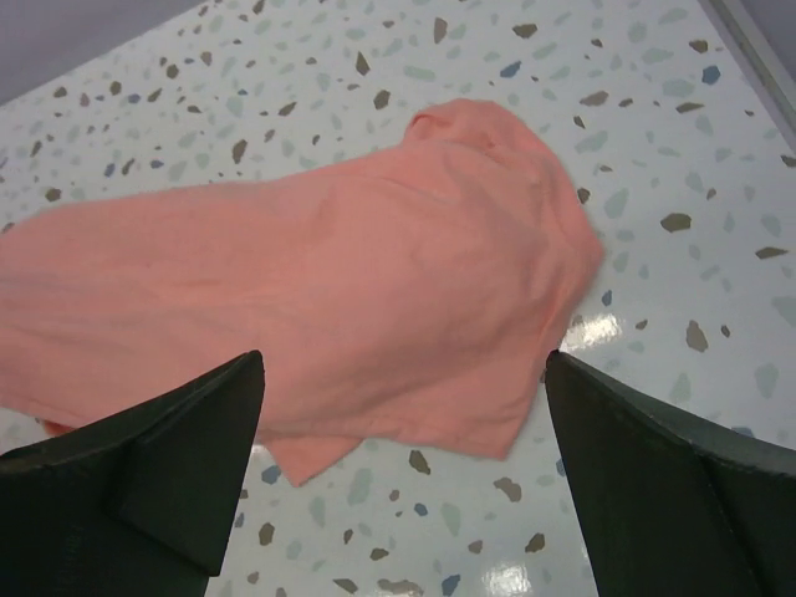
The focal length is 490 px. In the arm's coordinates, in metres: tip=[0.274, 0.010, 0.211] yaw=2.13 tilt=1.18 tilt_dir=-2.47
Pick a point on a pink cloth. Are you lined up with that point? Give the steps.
Pink cloth: at (404, 282)
Going straight down, the gripper lands at: (485, 412)
Offset right in the picture ≈ -0.049 m
Offset up in the picture ≈ 0.087 m
Picture right, in the arm's axes = (cos(yaw), sin(yaw)) = (cos(2.13), sin(2.13)) = (-0.531, 0.848)
Picture up, in the arm's axes = (-sin(yaw), cos(yaw)) = (-0.848, -0.531)
Move = offset right * picture right + offset up * picture up = -0.049 * (-0.531, 0.848) + 0.087 * (-0.848, -0.531) = (-0.048, -0.088) m
Target = tip + move = (0.274, 0.010) + (-0.048, -0.088) = (0.226, -0.078) m
Length of the move = sqrt((-0.048)^2 + (-0.088)^2) = 0.100 m
Lined up (within 0.02 m)? 0.100 >= 0.02, so no
